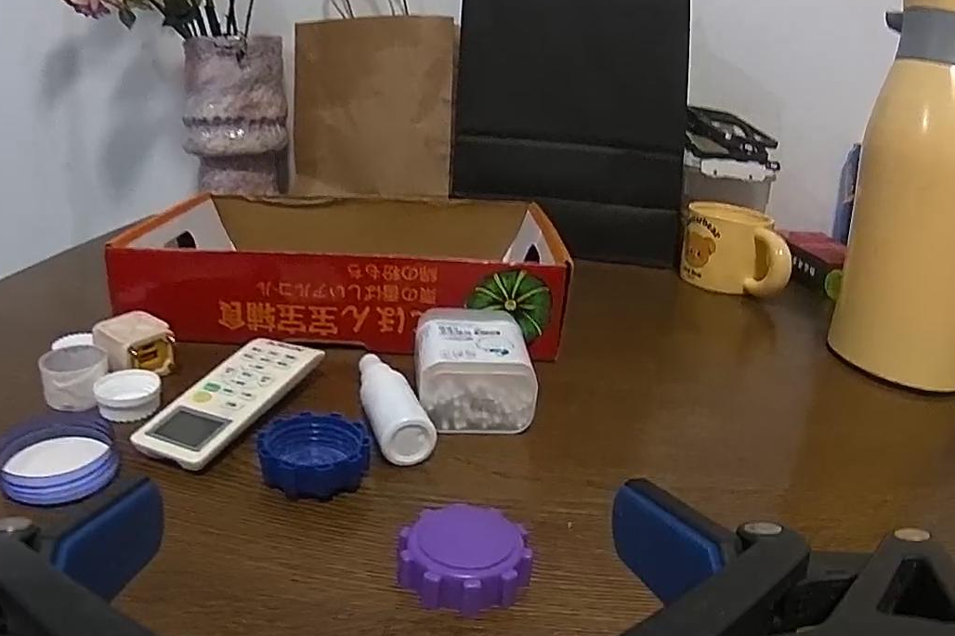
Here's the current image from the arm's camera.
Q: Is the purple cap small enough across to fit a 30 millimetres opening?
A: no
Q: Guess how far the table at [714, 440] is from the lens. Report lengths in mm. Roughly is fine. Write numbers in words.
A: three hundred seventy-four millimetres
